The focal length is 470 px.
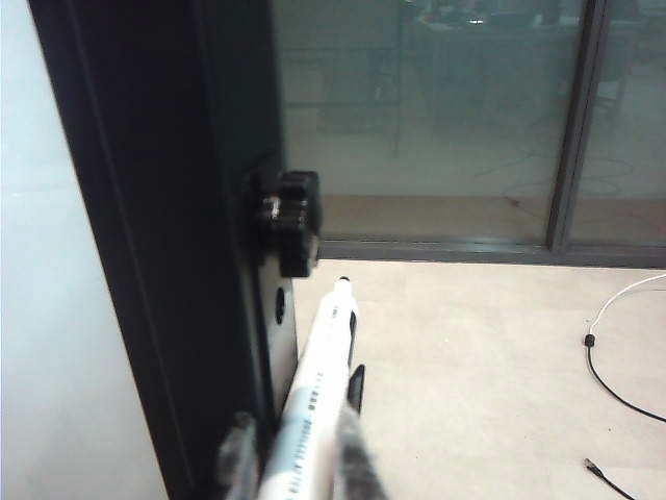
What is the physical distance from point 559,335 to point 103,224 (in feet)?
5.203

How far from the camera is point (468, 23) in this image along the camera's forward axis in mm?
1502

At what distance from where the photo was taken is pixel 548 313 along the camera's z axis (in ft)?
5.187

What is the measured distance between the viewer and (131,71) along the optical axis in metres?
0.071

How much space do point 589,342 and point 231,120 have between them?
5.197 feet

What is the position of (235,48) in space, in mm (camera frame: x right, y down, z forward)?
(-17, -33, 78)

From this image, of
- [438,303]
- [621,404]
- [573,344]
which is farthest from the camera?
[438,303]

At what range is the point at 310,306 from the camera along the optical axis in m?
1.618

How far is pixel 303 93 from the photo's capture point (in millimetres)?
1641

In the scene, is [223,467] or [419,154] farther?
[419,154]

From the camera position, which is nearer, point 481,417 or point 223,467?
point 223,467

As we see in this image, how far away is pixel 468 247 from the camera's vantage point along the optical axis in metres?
1.857

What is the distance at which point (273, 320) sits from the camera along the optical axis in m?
0.104

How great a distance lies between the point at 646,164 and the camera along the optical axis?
5.436 ft

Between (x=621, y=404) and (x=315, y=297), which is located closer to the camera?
(x=621, y=404)

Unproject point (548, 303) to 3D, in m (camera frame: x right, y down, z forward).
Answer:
(0.721, 0.189, 1.631)

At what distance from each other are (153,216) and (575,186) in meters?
1.846

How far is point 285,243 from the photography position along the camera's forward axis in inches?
3.62

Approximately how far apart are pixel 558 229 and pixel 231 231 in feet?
6.215

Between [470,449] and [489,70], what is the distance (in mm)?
1164

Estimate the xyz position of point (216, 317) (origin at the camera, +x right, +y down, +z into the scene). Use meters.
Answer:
(-0.023, 0.013, 0.091)

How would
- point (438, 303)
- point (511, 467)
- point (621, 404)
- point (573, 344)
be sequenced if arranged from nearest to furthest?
point (511, 467), point (621, 404), point (573, 344), point (438, 303)

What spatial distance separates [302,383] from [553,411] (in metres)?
1.273
